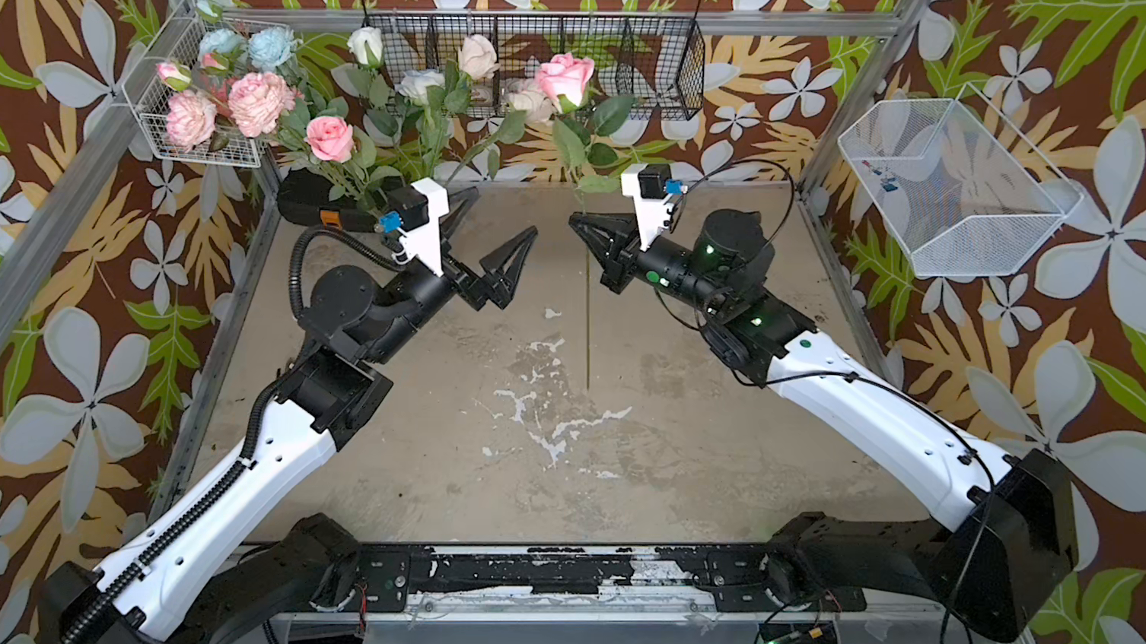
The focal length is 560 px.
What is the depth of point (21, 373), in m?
0.612
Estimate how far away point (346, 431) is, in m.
0.521
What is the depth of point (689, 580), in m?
0.757
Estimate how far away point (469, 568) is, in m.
0.770
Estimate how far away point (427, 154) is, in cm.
87.3
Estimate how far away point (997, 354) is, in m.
0.769
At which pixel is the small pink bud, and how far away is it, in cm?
(174, 75), 58.4 cm
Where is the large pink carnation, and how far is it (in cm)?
(258, 101), 62.4 cm
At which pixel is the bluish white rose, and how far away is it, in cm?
(414, 84), 81.6 cm
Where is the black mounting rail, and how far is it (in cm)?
(370, 577), 75.5 cm
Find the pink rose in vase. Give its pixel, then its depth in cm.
(332, 139), 64.7 cm
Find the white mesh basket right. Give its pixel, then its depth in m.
(960, 195), 0.834 m
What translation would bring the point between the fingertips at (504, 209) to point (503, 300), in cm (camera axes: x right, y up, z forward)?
0.0, -9.4, -4.2
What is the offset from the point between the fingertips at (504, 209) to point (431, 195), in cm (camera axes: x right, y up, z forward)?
-6.5, 0.7, -9.4
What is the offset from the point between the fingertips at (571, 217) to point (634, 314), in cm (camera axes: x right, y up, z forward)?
7.1, -11.6, -3.3
